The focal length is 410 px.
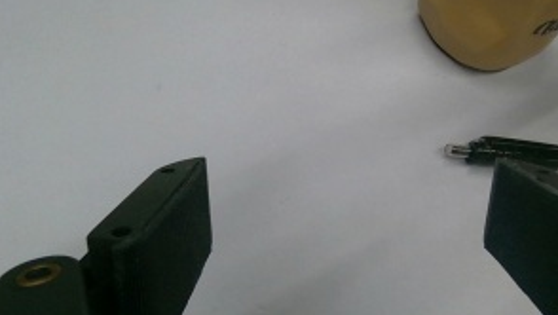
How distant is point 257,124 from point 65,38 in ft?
0.330

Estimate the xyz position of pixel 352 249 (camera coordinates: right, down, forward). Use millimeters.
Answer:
(29, 37, 161)

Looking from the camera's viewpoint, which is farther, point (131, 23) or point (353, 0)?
point (353, 0)

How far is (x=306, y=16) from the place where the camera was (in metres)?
0.227

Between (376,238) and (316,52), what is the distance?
0.102m

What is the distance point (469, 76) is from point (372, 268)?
122 mm

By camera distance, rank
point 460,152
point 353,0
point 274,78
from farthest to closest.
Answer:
point 353,0 > point 274,78 > point 460,152

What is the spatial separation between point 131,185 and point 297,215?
6.7 centimetres

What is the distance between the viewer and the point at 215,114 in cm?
19.0

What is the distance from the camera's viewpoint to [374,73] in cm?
21.0

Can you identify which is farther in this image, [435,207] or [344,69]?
[344,69]

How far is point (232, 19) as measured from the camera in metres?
0.222

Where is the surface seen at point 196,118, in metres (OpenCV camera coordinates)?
(-0.036, -0.017, 0.188)

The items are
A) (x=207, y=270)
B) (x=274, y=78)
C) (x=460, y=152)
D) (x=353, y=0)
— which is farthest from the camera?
(x=353, y=0)

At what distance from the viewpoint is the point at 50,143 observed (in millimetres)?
178

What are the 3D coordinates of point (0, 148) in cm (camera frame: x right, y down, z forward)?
(-11.0, -0.3, 17.6)

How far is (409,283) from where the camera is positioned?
15.5 cm

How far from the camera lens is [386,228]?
166 millimetres

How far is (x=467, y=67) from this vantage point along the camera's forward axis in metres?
0.216

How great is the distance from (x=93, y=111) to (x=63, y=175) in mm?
32

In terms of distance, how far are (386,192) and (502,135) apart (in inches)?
2.84

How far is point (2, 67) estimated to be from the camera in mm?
197
